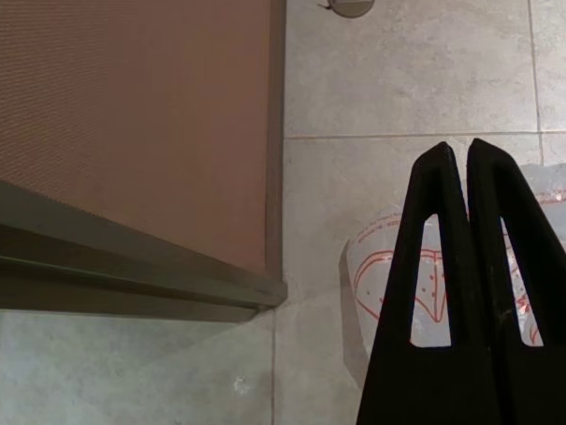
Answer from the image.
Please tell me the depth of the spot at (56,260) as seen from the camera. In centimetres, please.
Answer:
28.1 cm
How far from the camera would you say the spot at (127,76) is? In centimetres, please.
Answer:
34.1 cm
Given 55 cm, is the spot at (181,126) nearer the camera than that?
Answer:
yep
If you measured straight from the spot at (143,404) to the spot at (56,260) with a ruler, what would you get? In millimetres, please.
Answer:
428 mm
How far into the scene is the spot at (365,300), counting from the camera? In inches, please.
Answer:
21.8 in
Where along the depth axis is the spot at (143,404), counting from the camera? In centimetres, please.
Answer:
66.8 cm
